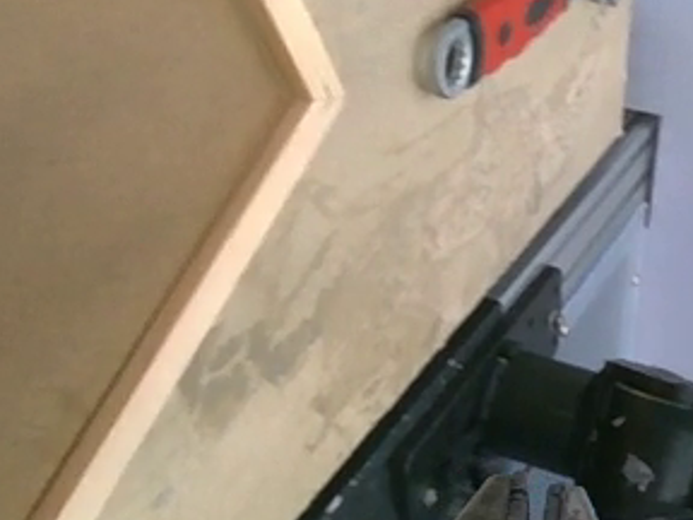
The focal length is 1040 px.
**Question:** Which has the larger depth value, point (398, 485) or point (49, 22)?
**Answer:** point (398, 485)

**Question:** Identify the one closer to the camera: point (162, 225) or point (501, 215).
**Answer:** point (162, 225)

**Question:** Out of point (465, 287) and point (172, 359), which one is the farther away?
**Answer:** point (465, 287)

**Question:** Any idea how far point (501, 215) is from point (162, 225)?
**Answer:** 283mm

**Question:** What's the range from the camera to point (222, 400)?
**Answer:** 379mm

